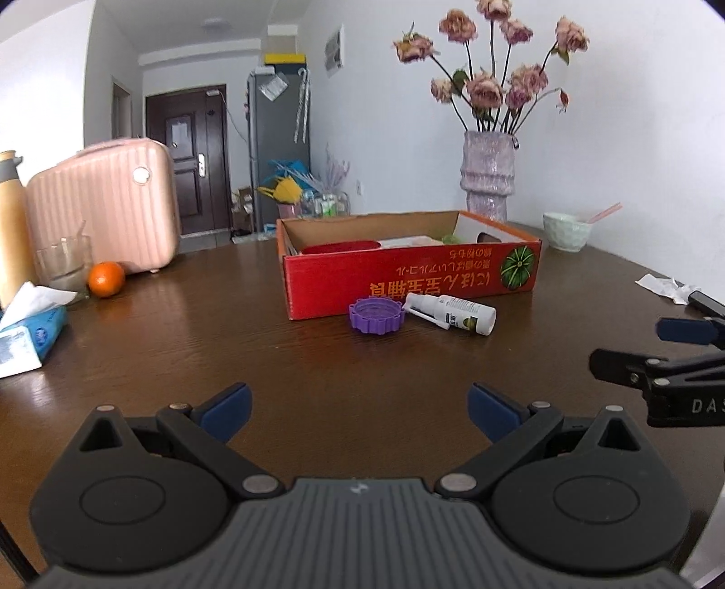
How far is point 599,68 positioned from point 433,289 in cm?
73.6

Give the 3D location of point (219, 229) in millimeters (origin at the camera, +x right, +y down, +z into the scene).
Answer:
(-2063, -1044, 4534)

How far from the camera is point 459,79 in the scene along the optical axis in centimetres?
55.9

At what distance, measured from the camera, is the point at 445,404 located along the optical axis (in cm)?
23.6

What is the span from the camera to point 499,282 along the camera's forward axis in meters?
0.40

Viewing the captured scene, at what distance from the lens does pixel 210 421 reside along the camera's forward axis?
0.331ft

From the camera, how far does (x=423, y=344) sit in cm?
31.4

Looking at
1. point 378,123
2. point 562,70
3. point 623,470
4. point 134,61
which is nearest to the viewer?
point 623,470

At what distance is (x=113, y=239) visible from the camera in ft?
1.52

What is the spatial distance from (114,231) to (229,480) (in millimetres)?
586

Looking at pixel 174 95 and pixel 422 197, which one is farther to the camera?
pixel 174 95

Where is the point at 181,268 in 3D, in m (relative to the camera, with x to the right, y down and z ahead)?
(-0.319, -0.059, 0.538)

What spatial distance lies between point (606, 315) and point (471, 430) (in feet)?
0.96

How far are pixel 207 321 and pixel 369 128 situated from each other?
5.794ft

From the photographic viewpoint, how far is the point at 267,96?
8.633 ft

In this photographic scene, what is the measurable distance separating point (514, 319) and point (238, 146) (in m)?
4.81

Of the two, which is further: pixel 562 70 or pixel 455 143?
pixel 455 143

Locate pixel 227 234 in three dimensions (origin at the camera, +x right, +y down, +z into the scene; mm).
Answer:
(-1789, -897, 4229)

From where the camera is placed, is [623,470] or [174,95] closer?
[623,470]

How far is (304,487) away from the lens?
0.06m

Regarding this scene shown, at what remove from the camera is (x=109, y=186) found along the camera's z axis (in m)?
0.43

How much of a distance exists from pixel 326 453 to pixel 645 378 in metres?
0.19

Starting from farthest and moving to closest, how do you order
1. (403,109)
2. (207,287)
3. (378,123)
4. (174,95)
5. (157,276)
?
(174,95)
(378,123)
(403,109)
(157,276)
(207,287)
